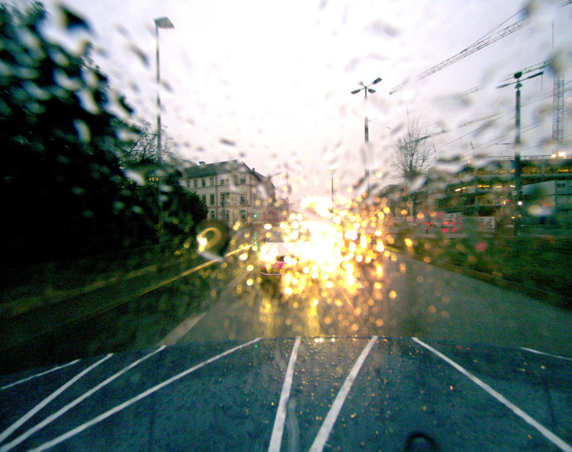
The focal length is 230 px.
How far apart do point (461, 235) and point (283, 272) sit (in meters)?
19.5

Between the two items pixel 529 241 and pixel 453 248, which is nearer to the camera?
pixel 453 248

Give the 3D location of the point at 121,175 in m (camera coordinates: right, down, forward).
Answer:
(-5.21, -1.62, 7.52)

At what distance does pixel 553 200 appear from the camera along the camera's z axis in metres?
39.5

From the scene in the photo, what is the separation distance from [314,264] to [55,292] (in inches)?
212

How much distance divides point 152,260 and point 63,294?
2.64m

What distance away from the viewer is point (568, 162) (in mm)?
52105

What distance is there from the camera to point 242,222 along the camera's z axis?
4822cm

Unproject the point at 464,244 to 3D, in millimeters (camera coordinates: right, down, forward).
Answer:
(9866, 1031, 11843)

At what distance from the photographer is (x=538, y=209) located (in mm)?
42330

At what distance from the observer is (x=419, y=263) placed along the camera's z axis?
7926 mm

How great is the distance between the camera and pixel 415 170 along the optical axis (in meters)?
11.7

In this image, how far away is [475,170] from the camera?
61.7 meters

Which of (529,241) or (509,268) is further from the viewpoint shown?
(529,241)

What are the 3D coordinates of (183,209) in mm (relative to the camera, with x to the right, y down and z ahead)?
(-4920, -782, 11236)

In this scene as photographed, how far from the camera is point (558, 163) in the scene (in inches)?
2098

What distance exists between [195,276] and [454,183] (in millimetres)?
77741

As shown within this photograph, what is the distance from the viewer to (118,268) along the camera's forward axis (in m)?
6.00

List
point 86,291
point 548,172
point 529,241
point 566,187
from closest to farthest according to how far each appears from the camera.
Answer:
point 86,291 → point 529,241 → point 566,187 → point 548,172

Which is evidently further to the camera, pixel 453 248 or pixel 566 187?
pixel 566 187

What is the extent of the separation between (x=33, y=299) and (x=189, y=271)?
5210mm

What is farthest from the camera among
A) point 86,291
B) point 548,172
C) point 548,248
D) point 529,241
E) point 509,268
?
point 548,172

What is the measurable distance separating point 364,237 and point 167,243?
9104 millimetres
